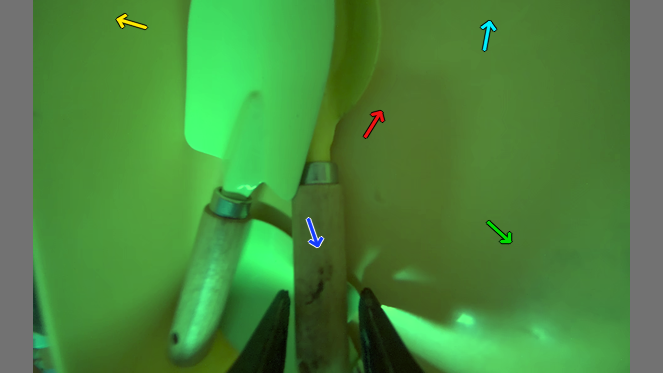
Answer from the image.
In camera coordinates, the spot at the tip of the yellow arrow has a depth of 0.074 meters.
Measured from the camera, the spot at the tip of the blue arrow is 0.080 meters away.
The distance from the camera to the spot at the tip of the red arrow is 0.081 meters.
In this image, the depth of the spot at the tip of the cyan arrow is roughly 0.062 meters.
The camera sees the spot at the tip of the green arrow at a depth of 0.072 meters.
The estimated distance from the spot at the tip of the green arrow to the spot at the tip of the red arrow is 0.062 meters.
